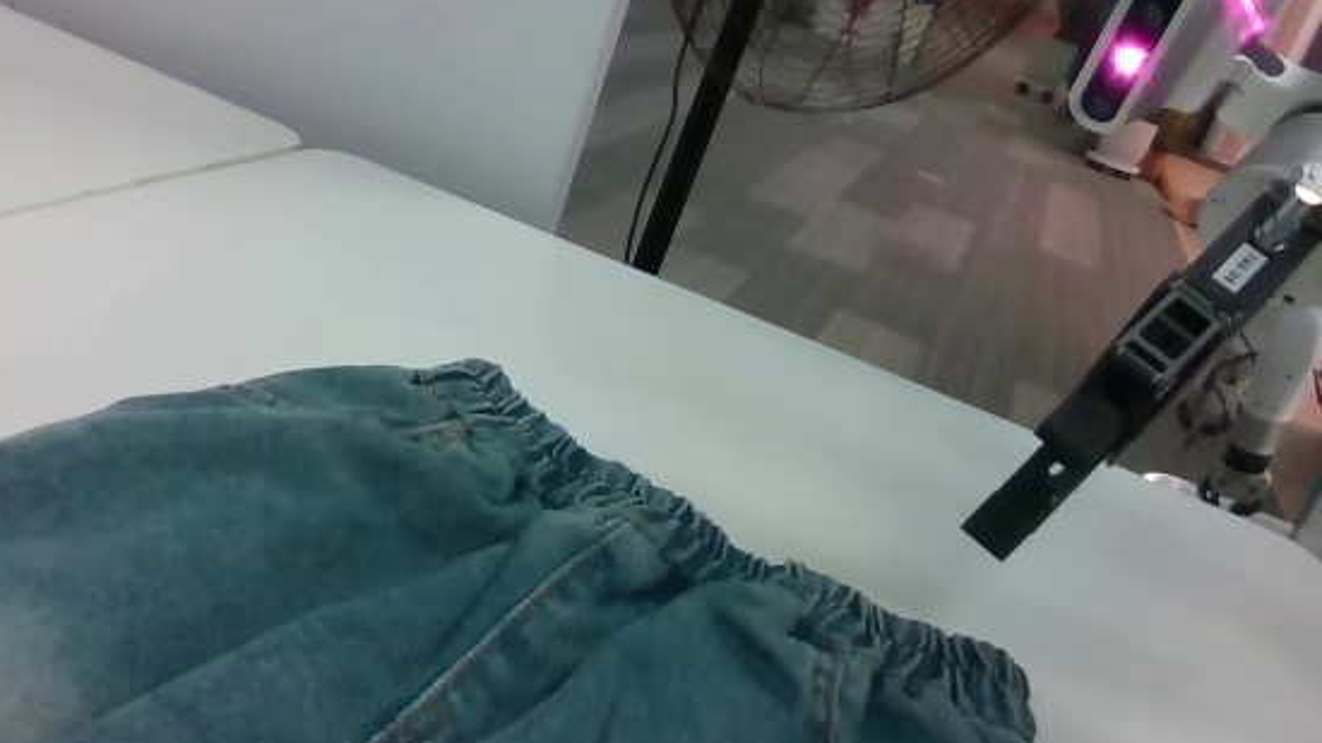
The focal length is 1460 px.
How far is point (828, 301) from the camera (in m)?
3.06
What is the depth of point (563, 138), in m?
0.86
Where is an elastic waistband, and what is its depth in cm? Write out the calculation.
Location: (566, 477)
Edges: (415, 375), (1032, 723)
Size in pixels = sqrt((1032 - 415)^2 + (723 - 375)^2) = 708 px
Physical size: about 22.3 cm
Distance from the camera = focal length * physical size / size in pixels = 1460 * 22.3 / 708 = 46.0 cm
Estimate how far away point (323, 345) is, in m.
0.59
